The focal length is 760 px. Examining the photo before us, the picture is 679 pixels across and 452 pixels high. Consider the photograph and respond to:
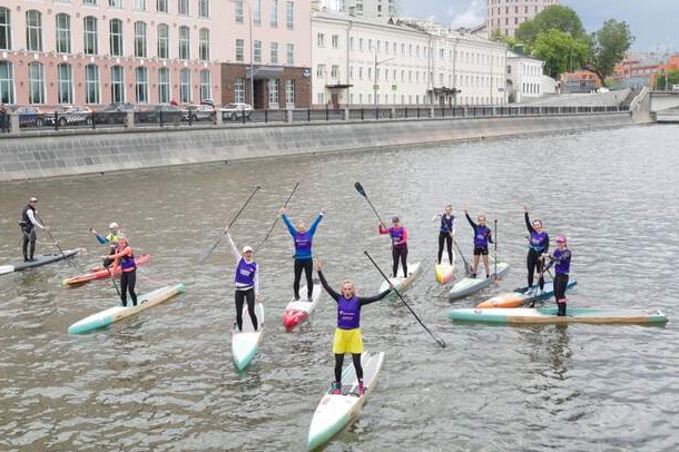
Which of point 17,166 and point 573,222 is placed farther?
point 17,166

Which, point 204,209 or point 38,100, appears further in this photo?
point 38,100

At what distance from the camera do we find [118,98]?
59.0 m

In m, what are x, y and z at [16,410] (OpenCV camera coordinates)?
(-4.82, 2.75, 11.04)

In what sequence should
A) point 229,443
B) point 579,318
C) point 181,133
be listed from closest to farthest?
1. point 229,443
2. point 579,318
3. point 181,133

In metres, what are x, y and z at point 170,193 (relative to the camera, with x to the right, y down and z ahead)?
(-7.73, -1.50, 34.16)

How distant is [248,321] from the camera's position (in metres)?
14.7

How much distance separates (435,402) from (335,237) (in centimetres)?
1291

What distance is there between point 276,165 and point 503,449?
126ft

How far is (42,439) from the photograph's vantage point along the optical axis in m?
10.2

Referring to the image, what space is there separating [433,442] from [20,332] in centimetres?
863

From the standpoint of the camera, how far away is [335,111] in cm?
6196

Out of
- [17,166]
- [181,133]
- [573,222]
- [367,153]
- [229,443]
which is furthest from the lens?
[367,153]

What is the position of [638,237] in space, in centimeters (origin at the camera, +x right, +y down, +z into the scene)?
(965, 36, 2547)

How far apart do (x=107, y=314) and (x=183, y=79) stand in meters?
52.3

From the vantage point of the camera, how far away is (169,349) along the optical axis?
13.9 meters

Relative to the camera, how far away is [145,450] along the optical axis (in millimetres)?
10054

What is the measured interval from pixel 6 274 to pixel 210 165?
28.7 m

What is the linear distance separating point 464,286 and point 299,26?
209ft

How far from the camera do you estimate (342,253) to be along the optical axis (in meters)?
22.2

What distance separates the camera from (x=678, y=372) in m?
13.4

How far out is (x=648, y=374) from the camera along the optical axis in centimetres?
1327

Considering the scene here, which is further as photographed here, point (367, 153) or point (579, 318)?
point (367, 153)
